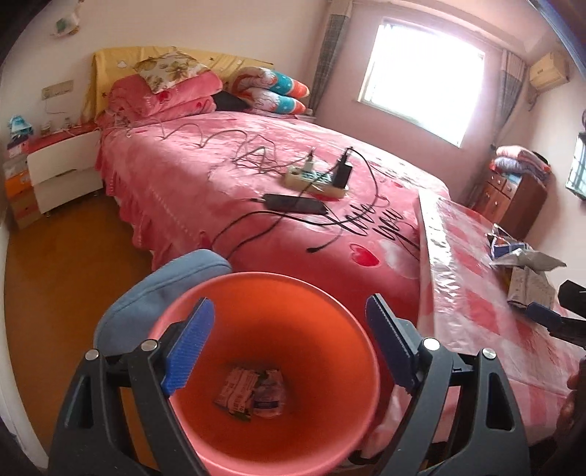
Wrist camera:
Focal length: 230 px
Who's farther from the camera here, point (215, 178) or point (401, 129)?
point (401, 129)
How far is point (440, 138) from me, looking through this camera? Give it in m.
~2.01 meters
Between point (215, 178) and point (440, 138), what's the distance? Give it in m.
~2.68 meters
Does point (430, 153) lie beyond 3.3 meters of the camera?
no
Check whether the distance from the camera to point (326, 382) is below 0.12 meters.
no
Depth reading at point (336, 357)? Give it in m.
~0.24 meters
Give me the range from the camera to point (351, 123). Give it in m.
~2.56 meters
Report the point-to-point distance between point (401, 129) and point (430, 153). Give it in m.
~0.45 meters
